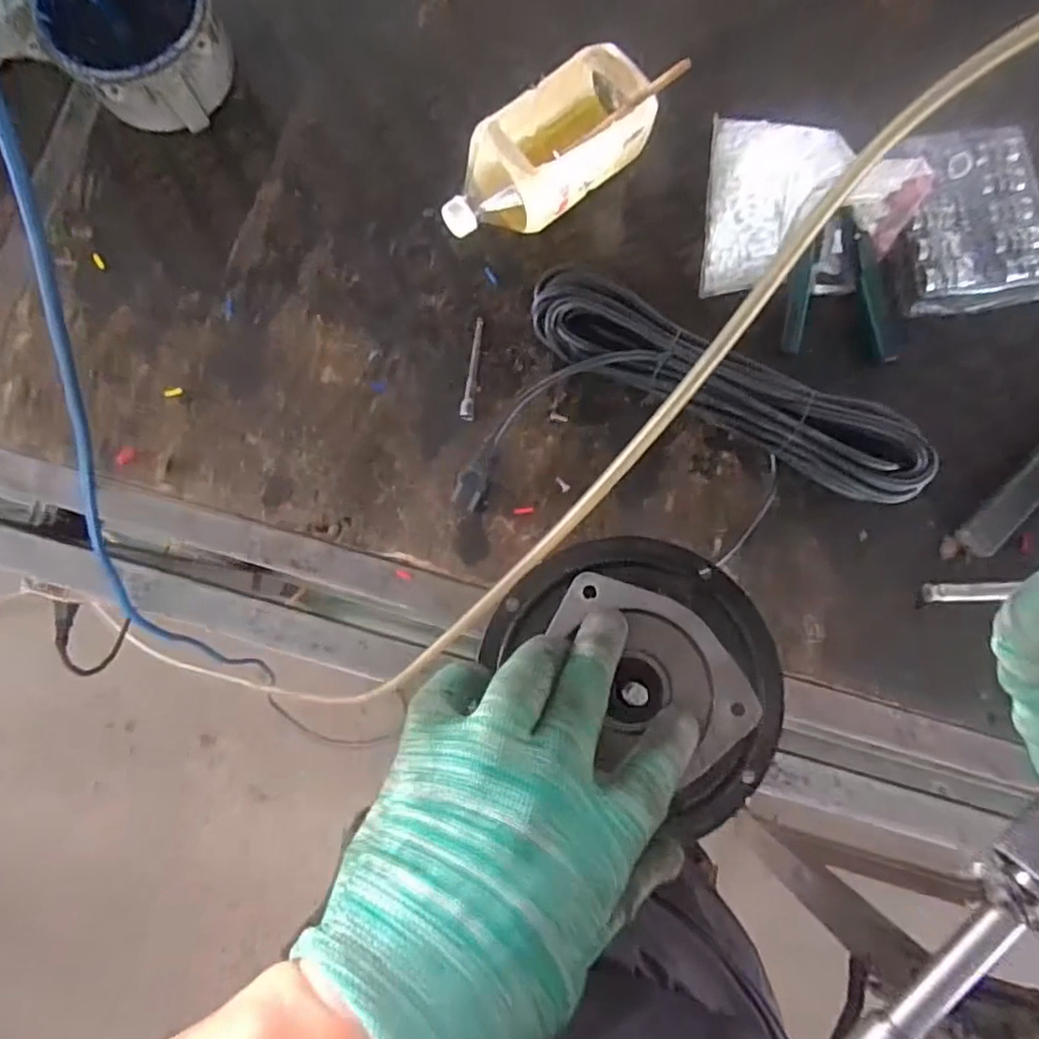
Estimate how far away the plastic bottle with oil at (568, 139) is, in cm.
59.3
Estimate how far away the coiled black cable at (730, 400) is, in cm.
56.9
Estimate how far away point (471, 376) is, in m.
0.588
